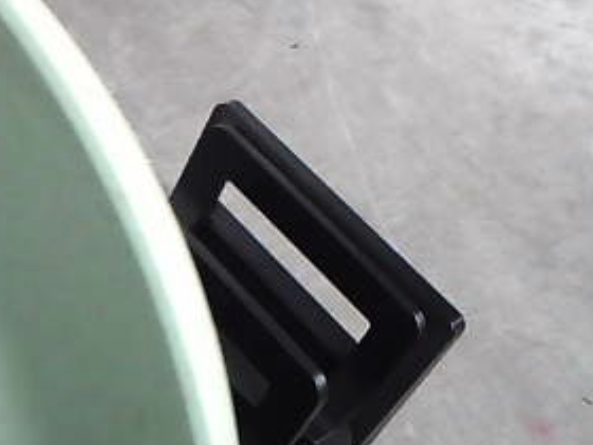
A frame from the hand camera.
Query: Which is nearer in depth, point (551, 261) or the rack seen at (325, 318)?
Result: rack seen at (325, 318)
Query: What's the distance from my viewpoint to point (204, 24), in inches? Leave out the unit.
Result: 21.5
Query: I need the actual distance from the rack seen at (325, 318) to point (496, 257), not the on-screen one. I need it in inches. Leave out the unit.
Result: 7.3
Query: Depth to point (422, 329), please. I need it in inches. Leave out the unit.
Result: 12.5
